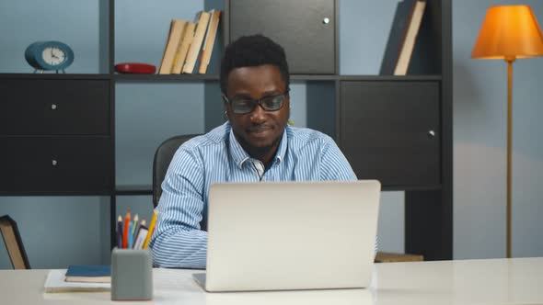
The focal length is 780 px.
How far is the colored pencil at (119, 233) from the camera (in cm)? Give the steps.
Edge pixels: (119, 214), (119, 248)
Physical size across the view ≈ 5.9 cm
Size in pixels = 248 − 214 = 34 px
Depth = focal length × physical size / size in pixels = 780 × 5.9 / 34 = 135.4 cm
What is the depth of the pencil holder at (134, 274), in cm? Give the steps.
Edge pixels: (132, 249), (132, 300)
Physical size across the view ≈ 8.9 cm
Size in pixels = 300 − 249 = 51 px
Depth = focal length × physical size / size in pixels = 780 × 8.9 / 51 = 136.1 cm
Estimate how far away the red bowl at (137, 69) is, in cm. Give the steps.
Edge pixels: (114, 67), (156, 69)
Physical size across the view ≈ 17.0 cm
Size in pixels = √((156 − 114)² + (69 − 67)²) = 42 px
Depth = focal length × physical size / size in pixels = 780 × 17.0 / 42 = 315.7 cm
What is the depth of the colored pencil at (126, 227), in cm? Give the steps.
Edge pixels: (128, 210), (124, 248)
Physical size across the view ≈ 6.9 cm
Size in pixels = √((128 − 124)² + (248 − 210)²) = 38 px
Depth = focal length × physical size / size in pixels = 780 × 6.9 / 38 = 141.6 cm
